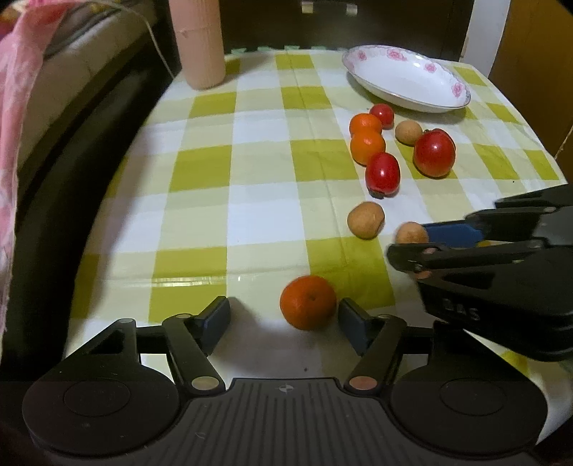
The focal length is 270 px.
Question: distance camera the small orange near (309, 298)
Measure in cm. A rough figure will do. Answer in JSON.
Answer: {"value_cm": 15}

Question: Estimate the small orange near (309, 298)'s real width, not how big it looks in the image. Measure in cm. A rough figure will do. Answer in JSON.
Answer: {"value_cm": 3}

